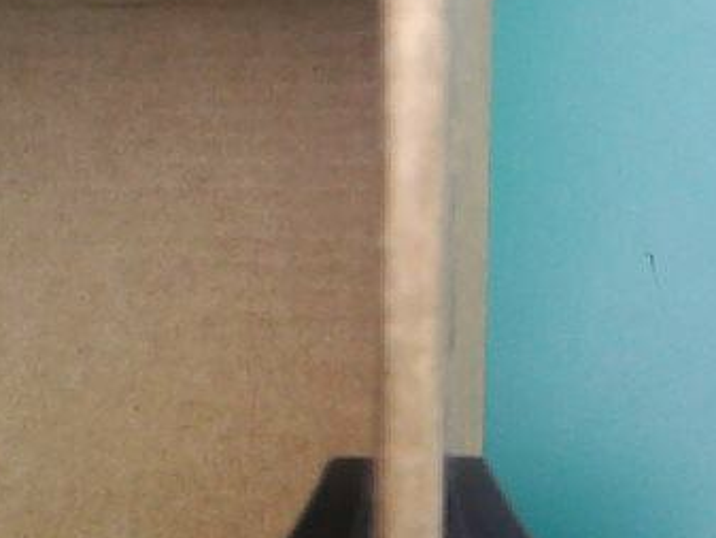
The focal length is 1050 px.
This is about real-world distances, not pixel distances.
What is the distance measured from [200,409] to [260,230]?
0.106 ft

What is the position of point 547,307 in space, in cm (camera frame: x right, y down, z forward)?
(7.4, 1.5, 40.6)

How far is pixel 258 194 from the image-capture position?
176mm

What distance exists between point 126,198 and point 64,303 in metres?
0.021

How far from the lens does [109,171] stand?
0.585 feet

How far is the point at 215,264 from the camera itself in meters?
0.177

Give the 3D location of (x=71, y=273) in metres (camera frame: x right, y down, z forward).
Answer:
(-0.049, 0.001, 0.181)

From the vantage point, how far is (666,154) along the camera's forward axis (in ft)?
1.350

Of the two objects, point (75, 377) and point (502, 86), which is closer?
point (75, 377)

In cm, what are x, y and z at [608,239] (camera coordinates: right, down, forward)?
(9.8, -1.2, 40.7)

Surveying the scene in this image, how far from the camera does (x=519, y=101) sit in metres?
0.443

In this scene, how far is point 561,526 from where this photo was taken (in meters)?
0.374

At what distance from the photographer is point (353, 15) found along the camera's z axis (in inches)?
6.80

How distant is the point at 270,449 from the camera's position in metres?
0.180

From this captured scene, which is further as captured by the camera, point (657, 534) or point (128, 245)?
point (657, 534)

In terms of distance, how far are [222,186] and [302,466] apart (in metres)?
0.050

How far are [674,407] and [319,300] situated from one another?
0.778 ft

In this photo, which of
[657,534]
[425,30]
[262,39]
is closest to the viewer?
[425,30]

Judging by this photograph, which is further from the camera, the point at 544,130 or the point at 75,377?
the point at 544,130

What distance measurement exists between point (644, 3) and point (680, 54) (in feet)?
0.098

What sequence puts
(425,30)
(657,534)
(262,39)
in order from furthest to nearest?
(657,534) → (262,39) → (425,30)

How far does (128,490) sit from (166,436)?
0.012 metres

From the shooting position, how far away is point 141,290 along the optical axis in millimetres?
180
